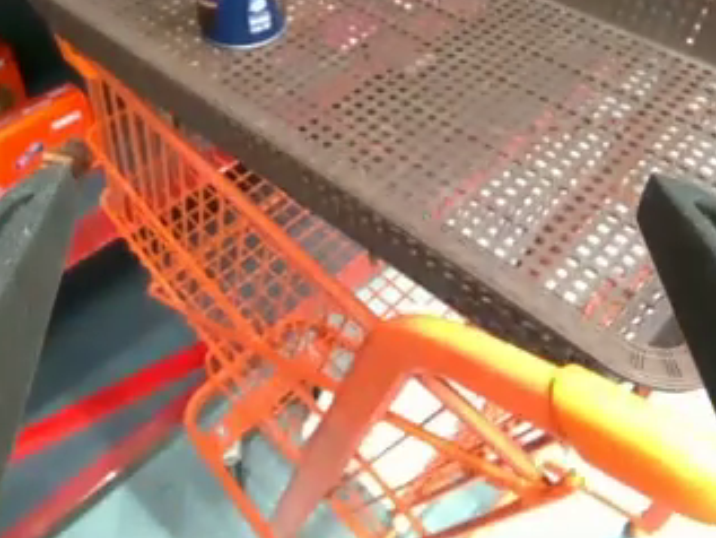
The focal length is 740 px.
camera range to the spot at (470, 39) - 530 millimetres.
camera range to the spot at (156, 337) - 983 millimetres.
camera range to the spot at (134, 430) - 929 millimetres.
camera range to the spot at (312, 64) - 512 millimetres.
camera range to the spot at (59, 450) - 893 millimetres.
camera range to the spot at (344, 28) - 541 millimetres.
